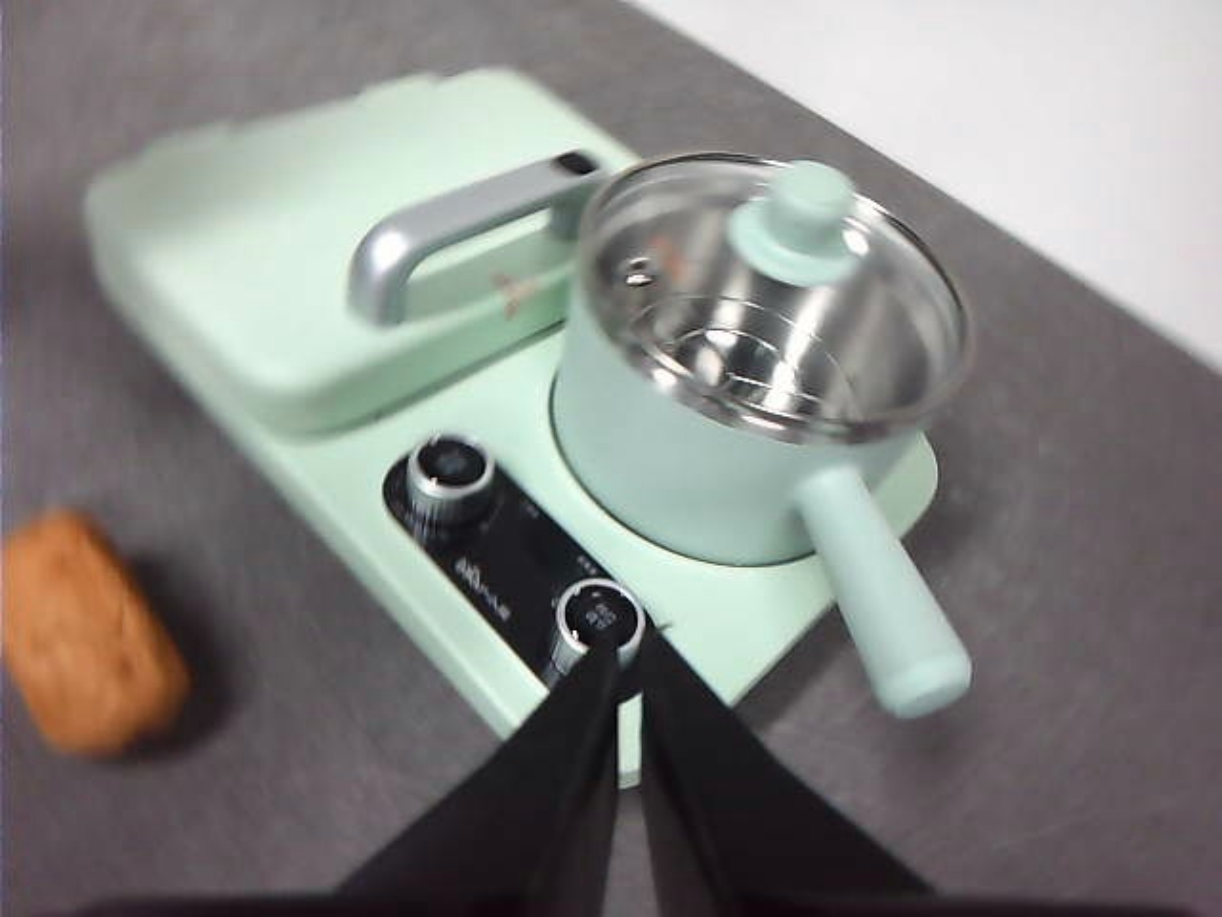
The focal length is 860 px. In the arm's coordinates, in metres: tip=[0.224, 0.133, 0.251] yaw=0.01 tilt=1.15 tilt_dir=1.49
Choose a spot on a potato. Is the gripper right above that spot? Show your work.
Potato: pixel (83, 633)
Spot straight below the gripper: below the picture
Offset right in the picture ≈ -0.152 m
Offset up in the picture ≈ 0.097 m
Picture right, in the arm's axes = (cos(yaw), sin(yaw)) = (cos(0.01), sin(0.01)) = (1.000, 0.010)
Picture up, in the arm's axes = (-sin(yaw), cos(yaw)) = (-0.010, 1.000)
Move = offset right · picture right + offset up · picture up = -0.152 · (1.000, 0.010) + 0.097 · (-0.010, 1.000) = (-0.153, 0.095) m
Target = tip + move = (0.224, 0.133) + (-0.153, 0.095) = (0.071, 0.228) m
Distance to move = √((-0.153)² + 0.095²) = 0.180 m
Lined up (within 0.02 m)? 0.180 ≥ 0.02, so no
